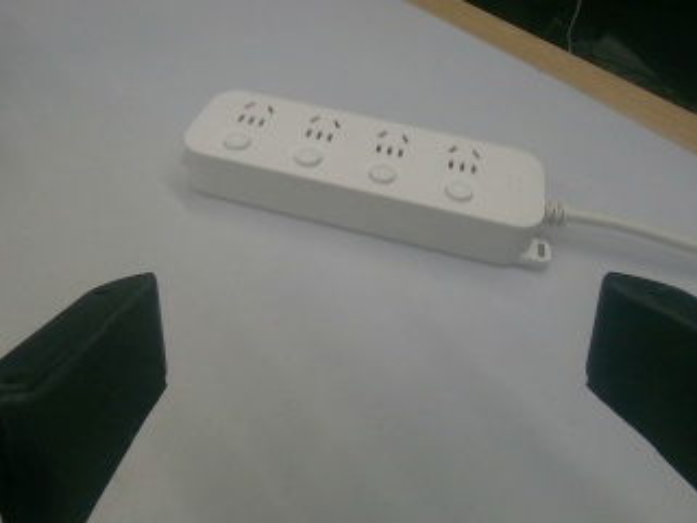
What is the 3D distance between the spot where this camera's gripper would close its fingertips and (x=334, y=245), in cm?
15.4

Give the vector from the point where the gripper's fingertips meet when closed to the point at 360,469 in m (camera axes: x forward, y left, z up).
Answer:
(0.077, -0.002, -0.077)

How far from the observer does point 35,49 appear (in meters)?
0.36

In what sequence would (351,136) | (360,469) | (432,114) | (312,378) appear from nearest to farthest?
(360,469) → (312,378) → (351,136) → (432,114)

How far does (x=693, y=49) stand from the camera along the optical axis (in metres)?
1.56

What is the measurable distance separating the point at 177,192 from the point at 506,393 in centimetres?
21.0

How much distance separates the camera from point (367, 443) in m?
0.20

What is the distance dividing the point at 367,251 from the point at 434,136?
0.276 ft

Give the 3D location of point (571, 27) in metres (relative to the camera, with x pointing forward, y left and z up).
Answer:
(1.776, -0.817, 0.861)

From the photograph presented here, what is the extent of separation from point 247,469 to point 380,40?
38.0 cm

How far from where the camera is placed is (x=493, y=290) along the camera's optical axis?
257 mm

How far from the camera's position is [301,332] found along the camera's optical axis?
227mm

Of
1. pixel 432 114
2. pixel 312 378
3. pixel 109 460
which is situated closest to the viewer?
pixel 109 460

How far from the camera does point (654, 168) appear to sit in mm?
343

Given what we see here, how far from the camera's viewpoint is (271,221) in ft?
0.89

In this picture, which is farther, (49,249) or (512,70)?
(512,70)

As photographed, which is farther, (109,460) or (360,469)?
(360,469)

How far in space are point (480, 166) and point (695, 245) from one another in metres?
0.13

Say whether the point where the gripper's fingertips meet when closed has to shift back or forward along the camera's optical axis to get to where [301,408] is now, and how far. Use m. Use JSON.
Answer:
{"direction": "forward", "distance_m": 0.090}

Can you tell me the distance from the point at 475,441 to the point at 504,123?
0.25 metres

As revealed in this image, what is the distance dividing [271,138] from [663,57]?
6.106 feet

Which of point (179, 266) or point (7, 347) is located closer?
point (7, 347)

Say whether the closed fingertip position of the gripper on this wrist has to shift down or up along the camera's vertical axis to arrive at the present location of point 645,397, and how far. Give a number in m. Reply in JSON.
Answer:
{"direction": "down", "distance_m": 0.017}

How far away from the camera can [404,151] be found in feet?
0.90

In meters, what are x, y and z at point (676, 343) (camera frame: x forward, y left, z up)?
(0.079, -0.053, -0.013)

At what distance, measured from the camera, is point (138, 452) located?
182 mm

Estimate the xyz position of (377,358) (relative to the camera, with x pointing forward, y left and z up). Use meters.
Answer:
(0.223, -0.013, -0.045)
